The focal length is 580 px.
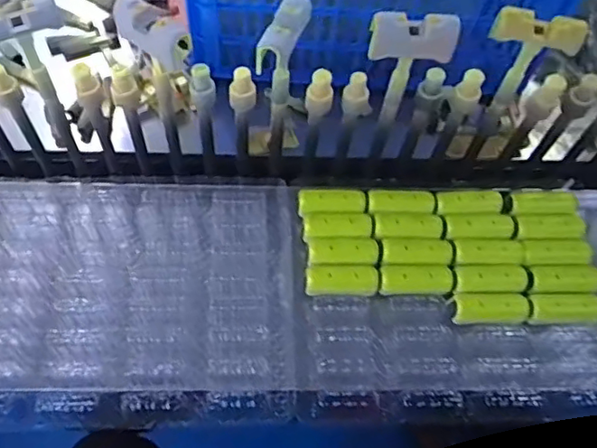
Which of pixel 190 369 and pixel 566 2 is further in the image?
pixel 566 2

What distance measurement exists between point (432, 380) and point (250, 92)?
1.169 ft

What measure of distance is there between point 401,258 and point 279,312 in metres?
0.148

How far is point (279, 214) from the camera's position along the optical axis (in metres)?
0.695

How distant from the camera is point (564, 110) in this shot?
635 millimetres

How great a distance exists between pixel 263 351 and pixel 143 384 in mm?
129

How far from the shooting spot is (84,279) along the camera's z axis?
637 millimetres

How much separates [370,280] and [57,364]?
0.339 meters

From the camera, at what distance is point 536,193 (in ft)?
2.324

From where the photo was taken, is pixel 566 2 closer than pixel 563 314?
No

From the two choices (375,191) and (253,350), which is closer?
(253,350)

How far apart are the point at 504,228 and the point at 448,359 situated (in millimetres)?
172

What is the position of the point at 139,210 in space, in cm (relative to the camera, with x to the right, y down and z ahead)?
(-19.1, -1.7, 68.5)

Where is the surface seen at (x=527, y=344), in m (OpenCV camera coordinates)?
(0.245, 0.130, 0.632)

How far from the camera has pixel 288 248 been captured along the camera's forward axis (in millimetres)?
677

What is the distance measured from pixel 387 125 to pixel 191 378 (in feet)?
1.114

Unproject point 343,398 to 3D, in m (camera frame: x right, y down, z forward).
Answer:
(0.044, 0.171, 0.568)

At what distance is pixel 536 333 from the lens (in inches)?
25.10

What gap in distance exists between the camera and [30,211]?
66.3 centimetres

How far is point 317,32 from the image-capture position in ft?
2.481

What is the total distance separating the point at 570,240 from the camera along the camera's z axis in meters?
0.669
